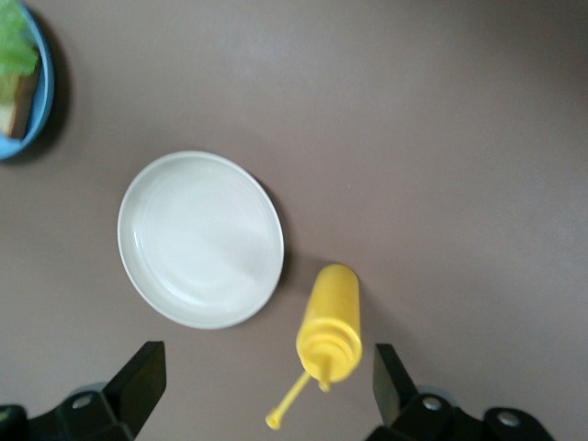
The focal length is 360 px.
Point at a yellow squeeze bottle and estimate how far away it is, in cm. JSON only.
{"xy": [329, 337], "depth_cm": 24.9}
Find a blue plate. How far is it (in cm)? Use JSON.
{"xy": [11, 146], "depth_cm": 42.7}
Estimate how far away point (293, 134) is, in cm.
37.6
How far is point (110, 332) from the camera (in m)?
0.471
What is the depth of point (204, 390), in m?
0.457
